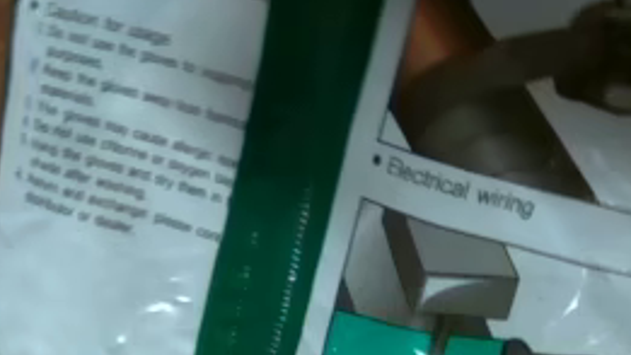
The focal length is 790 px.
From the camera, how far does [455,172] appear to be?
0.387ft

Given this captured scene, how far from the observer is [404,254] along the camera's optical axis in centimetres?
12.2

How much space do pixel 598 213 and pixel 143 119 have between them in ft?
0.26

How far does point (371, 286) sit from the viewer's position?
0.12 meters

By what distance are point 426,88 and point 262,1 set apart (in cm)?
3.2

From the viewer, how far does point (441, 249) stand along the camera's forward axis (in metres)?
0.12

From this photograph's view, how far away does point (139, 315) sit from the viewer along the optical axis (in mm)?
145

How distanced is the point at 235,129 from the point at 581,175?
0.06m

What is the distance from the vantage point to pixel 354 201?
12.5cm

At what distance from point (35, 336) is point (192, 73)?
2.45 inches

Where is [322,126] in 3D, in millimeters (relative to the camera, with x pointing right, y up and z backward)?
(1, 8, -127)

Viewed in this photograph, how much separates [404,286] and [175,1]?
0.204 feet

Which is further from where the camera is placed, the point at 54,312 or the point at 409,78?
the point at 54,312

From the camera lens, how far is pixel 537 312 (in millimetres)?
120

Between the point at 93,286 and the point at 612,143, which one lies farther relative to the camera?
the point at 93,286

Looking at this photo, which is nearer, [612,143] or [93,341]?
[612,143]

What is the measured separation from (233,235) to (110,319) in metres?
0.03

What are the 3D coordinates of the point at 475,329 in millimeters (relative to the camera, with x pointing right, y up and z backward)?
(25, -24, -121)

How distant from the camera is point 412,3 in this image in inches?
4.67

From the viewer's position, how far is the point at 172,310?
14.2 centimetres

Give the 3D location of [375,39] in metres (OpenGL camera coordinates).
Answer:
(0.009, 0.021, -0.121)
